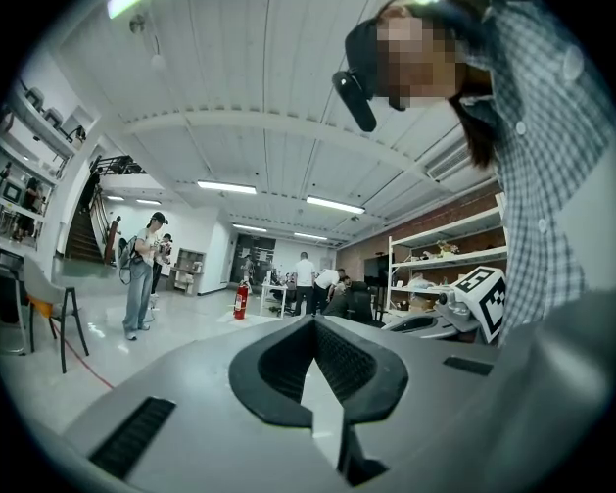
The range from the camera to the surface at x=260, y=315 is 3.11 m.
The surface at x=205, y=180 lies at roughly 2.35 m from the camera.
The depth of the surface at x=302, y=230 exceeds that of the surface at x=274, y=294 by 1.46 m.
The surface at x=424, y=333 appears at a camera distance of 0.14 m.
Measured from the camera, the closer of the surface at x=304, y=272 and the surface at x=286, y=173 is the surface at x=286, y=173.
As the crow flies, the surface at x=274, y=294 to the surface at x=260, y=315 is 0.84 m.
A string stretched from the surface at x=286, y=173 to the surface at x=205, y=180 would measure 1.57 m.
